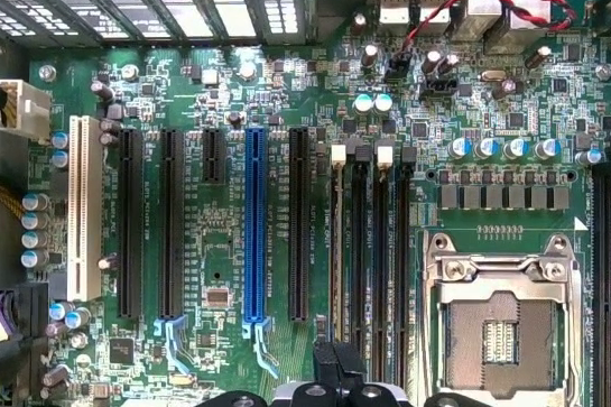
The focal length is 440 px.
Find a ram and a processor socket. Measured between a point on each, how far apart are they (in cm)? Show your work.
Ram: pixel (338, 233), depth ≈ 20.9 cm
Processor socket: pixel (499, 330), depth ≈ 20.9 cm
Offset across the image ≈ 9.0 cm
Depth offset = 20.9 − 20.9 = 0.0 cm
Straight-line distance = √(offset across the image² + depth offset²) = √(9.0² + 0.0²) = 9.0 cm
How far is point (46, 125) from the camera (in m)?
0.215
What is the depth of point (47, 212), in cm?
21.7
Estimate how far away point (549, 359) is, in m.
0.207
